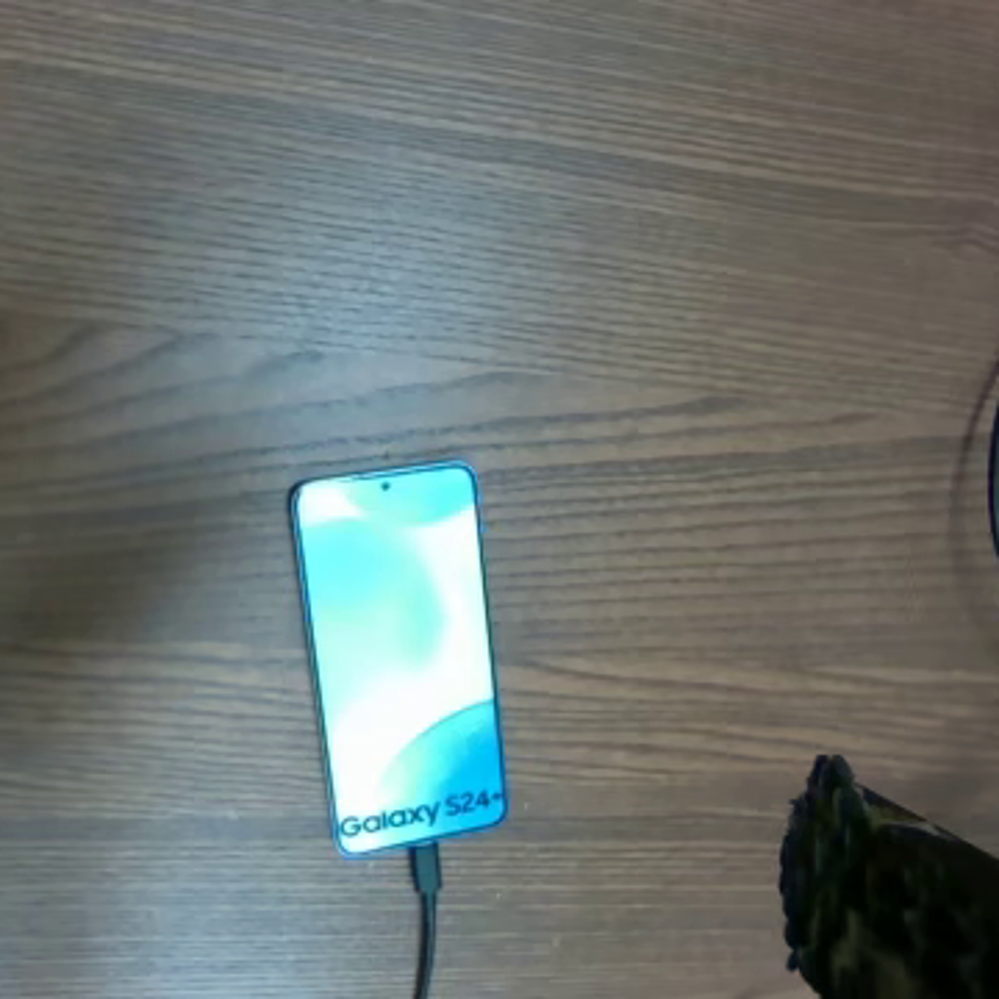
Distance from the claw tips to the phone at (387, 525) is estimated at 27 centimetres.
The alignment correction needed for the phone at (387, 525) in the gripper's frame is 1 centimetre right and 10 centimetres down.
